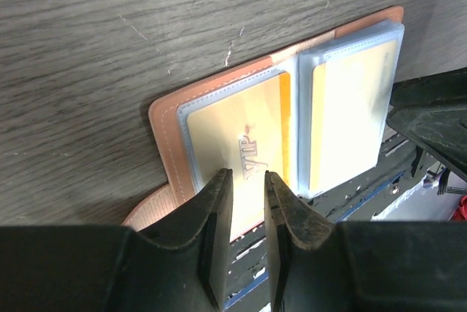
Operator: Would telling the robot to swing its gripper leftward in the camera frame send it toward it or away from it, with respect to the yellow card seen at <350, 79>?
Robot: away from it
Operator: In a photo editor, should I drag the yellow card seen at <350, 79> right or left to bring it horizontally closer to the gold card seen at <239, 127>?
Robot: left
